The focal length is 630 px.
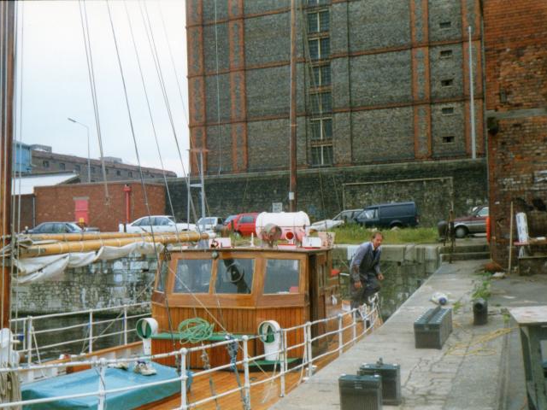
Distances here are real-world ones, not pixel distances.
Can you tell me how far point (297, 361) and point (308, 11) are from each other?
3896 centimetres

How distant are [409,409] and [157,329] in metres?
4.39

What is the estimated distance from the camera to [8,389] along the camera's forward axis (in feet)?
18.7

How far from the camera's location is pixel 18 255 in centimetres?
650

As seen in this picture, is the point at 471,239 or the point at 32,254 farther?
the point at 471,239

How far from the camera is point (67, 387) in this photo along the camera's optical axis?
6.60m

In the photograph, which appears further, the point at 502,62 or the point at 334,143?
the point at 334,143

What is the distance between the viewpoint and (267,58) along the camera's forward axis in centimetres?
4491

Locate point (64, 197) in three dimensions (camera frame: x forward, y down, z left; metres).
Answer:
(37.78, -0.44, 12.51)

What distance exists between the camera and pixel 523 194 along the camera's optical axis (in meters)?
16.1

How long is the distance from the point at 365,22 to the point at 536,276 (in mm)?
30731

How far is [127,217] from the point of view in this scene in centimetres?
3501

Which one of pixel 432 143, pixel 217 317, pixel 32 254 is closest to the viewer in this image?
pixel 32 254

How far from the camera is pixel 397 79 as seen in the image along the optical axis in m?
42.1

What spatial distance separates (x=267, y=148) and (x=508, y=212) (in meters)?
29.7

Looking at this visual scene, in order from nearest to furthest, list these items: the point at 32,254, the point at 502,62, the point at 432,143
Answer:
the point at 32,254 < the point at 502,62 < the point at 432,143

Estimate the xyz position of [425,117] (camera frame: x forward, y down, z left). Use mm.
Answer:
(41308, -5724, -9911)

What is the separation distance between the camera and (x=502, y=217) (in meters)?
16.4

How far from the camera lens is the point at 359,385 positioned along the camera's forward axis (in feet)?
18.2

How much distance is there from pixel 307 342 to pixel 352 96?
119 feet

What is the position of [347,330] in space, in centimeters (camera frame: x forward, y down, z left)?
(1211, 241, -142)

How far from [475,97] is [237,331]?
1376 inches

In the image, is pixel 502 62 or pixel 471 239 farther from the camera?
pixel 471 239
